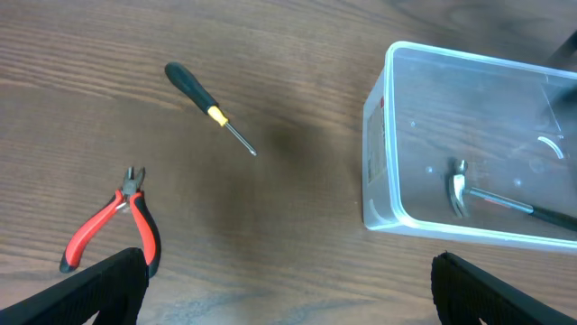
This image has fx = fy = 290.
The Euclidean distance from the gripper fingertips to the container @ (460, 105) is 38.3 cm.
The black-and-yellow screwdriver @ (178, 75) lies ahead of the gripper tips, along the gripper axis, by 28.4 cm.
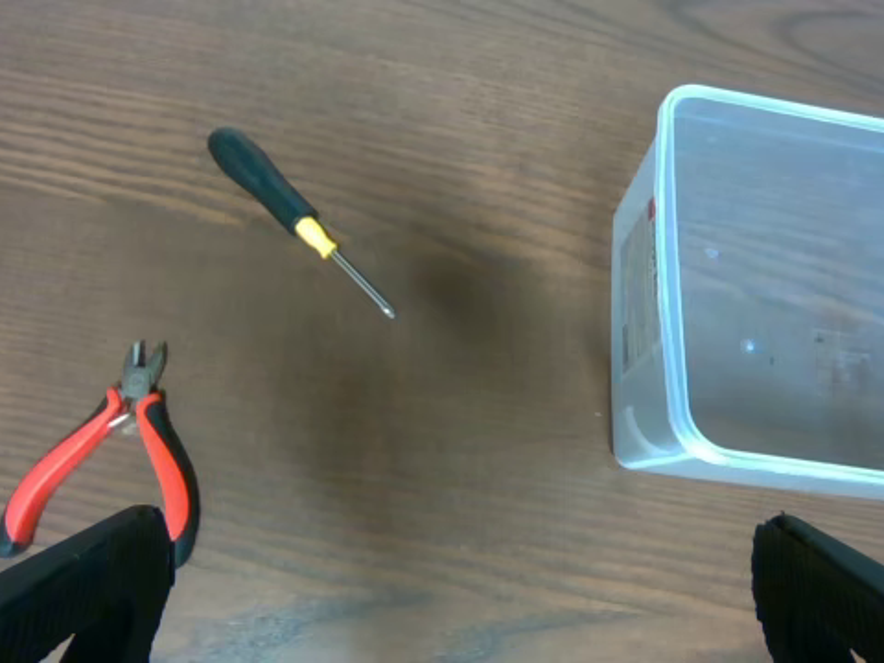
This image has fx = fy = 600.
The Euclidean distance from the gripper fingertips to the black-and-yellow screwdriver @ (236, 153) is 31.3 cm.
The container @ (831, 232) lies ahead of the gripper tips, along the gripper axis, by 31.1 cm.
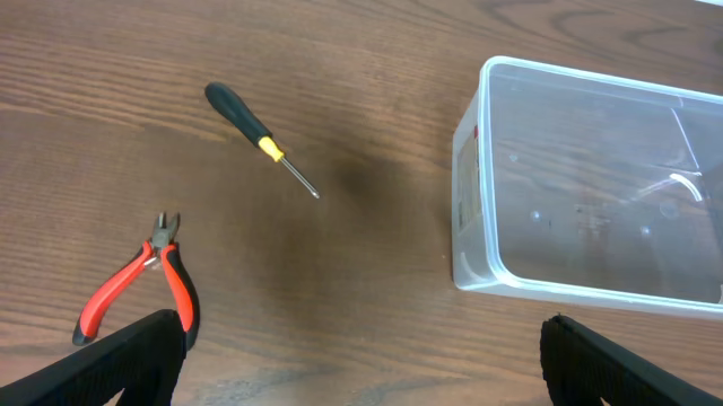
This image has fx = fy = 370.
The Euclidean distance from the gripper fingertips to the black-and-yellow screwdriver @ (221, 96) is 31.4 cm.
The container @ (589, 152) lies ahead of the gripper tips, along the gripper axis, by 30.6 cm.
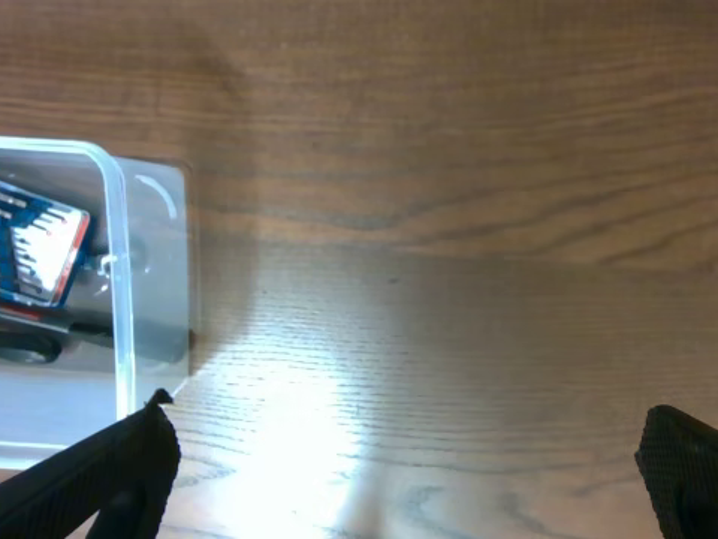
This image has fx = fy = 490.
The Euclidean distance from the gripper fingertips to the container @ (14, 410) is 42.8 cm.
